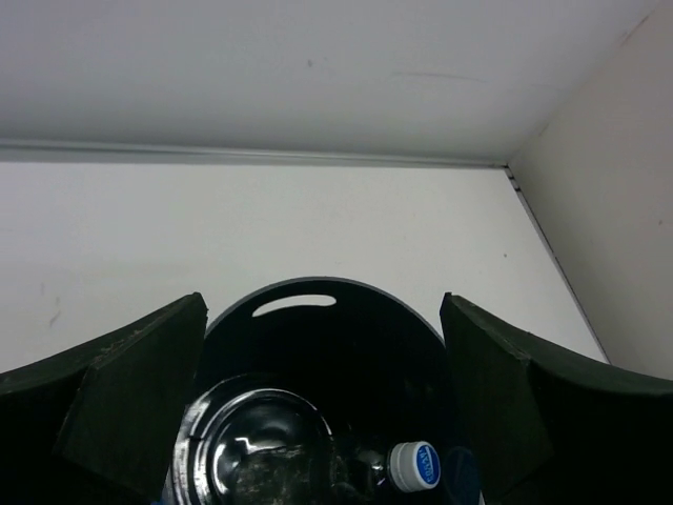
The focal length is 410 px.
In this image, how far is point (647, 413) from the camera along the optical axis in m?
0.051

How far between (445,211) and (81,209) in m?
0.541

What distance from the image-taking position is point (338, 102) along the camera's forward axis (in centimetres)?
63.8

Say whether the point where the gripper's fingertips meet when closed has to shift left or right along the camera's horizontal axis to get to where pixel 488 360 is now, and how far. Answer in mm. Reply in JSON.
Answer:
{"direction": "right", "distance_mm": 44}

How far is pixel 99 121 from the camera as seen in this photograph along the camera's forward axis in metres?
0.558

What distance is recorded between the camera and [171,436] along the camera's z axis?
121 millimetres

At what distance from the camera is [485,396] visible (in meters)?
0.107

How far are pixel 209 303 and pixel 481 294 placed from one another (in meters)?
0.404

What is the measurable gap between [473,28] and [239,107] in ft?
1.167

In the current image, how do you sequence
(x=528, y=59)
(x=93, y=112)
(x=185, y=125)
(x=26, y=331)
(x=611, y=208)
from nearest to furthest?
(x=26, y=331) → (x=93, y=112) → (x=185, y=125) → (x=528, y=59) → (x=611, y=208)

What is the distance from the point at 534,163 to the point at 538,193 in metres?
0.062

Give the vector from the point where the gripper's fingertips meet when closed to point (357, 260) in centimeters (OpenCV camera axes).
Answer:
(3.1, -0.8, 44.9)

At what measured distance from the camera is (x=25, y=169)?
1.675 feet

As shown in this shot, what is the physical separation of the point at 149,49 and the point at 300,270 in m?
0.329

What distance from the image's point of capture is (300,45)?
54.1 cm

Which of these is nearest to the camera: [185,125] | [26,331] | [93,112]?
[26,331]

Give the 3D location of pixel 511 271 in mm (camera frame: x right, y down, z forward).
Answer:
(287, 32, 689)

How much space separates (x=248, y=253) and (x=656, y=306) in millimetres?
644

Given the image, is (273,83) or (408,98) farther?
(408,98)

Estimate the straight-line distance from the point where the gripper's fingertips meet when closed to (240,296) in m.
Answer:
0.388

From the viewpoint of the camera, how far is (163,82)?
53.6cm

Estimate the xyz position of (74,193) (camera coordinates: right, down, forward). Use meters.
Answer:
(-0.336, -0.076, 0.515)

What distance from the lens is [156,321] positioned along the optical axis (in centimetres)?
11.5

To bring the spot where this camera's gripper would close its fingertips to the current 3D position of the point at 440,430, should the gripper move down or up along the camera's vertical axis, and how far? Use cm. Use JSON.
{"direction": "down", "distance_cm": 11.1}

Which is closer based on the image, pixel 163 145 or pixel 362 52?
pixel 362 52

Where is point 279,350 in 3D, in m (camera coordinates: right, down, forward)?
(-0.054, 0.085, 0.360)

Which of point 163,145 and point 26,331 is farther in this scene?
point 163,145
